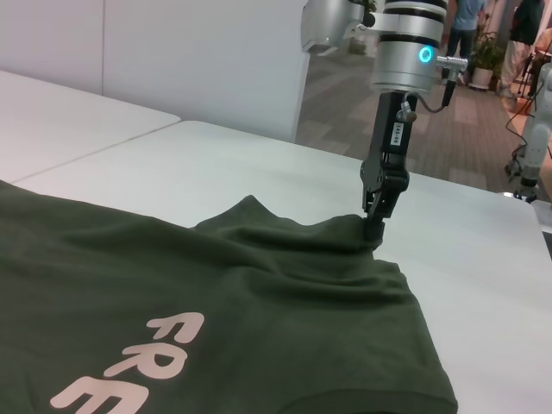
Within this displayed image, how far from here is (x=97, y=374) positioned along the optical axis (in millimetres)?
341

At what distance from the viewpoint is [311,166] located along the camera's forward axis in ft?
2.68

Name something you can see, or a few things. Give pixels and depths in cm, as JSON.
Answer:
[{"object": "table", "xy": [483, 251], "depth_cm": 61.8}]

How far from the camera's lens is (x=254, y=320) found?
1.329 feet

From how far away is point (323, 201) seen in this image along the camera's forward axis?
68.8cm

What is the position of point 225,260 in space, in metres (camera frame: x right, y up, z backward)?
(-0.041, -0.046, -0.480)

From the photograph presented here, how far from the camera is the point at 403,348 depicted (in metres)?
0.41

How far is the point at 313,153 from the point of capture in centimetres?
88.0

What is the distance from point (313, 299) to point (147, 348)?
149 mm

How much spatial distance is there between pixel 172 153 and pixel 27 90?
387mm

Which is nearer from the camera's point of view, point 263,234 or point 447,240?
point 263,234

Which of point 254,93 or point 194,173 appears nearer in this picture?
point 194,173

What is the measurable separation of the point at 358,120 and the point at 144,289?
14.134ft

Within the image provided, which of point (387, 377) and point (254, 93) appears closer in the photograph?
point (387, 377)

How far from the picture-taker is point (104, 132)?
82.0 centimetres

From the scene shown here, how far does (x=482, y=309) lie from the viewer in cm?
49.6

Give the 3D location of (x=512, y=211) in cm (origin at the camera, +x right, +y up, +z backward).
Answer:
(34.6, -0.2, -75.7)

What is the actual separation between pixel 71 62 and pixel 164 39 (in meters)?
0.21
